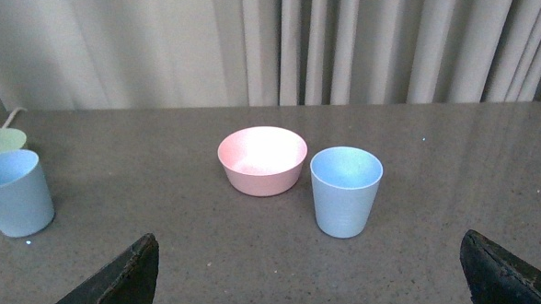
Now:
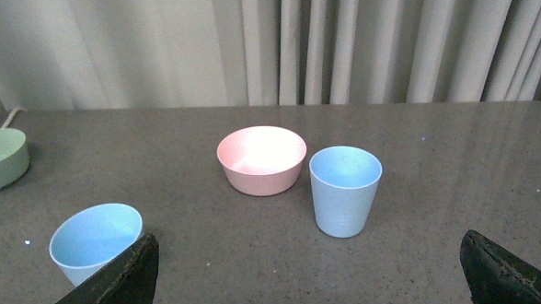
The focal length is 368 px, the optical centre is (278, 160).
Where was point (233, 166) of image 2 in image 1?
[233, 166]
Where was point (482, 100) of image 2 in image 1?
[482, 101]
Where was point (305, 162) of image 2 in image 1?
[306, 163]
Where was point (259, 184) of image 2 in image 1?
[260, 185]
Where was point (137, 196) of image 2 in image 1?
[138, 196]
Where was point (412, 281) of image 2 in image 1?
[413, 281]
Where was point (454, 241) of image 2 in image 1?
[455, 242]
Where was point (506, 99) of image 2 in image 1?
[506, 99]
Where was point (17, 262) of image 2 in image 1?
[17, 262]
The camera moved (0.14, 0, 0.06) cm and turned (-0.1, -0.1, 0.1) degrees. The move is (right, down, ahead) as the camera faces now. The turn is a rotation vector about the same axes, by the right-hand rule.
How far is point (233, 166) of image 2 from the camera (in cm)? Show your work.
Same point in image 1: (233, 166)
Lens distortion: small
Corrected for the turn = (233, 166) rotated by (0.1, 0.1, -0.1) degrees = (234, 165)
Parallax in x = 234 - 233 = 1 px, too small to triangulate
Depth ≈ 52.7 cm
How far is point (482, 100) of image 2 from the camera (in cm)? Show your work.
Same point in image 1: (482, 101)
Lens distortion: small
Corrected for the turn = (482, 101) rotated by (0.1, 0.1, -0.1) degrees = (483, 100)
Parallax in x = 483 - 482 = 1 px, too small to triangulate
Depth ≈ 73.2 cm
